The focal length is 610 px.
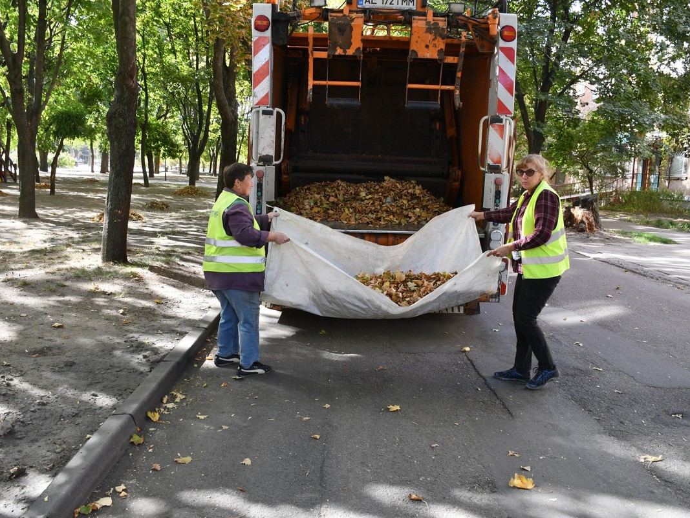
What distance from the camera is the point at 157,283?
296 inches

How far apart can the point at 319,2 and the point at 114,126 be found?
3.60 meters

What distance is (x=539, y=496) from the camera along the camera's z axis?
10.2 ft

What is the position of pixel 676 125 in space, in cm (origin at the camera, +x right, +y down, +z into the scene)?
(977, -394, 1828)

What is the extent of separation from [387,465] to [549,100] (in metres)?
15.4

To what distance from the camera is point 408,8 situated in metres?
5.77

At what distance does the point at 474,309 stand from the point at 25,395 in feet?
12.4

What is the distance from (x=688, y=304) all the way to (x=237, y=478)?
6.72m

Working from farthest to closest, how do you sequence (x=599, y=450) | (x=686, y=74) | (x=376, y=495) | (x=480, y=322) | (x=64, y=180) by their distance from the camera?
1. (x=64, y=180)
2. (x=686, y=74)
3. (x=480, y=322)
4. (x=599, y=450)
5. (x=376, y=495)

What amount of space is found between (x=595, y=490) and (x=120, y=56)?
24.0ft

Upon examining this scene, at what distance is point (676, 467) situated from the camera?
3.44 metres

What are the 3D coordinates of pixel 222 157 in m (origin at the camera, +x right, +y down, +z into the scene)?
(-2.57, -2.13, 12.88)

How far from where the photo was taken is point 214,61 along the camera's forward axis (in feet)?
38.8

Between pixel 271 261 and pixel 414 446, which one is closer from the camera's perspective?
pixel 414 446

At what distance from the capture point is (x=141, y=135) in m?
33.0

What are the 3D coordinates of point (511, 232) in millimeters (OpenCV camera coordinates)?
(1512, -237, 5590)

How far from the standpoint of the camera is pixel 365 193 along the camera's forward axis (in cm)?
698

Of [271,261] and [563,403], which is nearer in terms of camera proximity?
[563,403]

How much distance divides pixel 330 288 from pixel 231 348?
3.14 feet

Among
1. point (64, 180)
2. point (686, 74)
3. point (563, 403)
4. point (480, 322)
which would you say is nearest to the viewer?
point (563, 403)

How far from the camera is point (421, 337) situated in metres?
6.02

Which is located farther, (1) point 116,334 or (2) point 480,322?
(2) point 480,322

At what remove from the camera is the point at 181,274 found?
324 inches
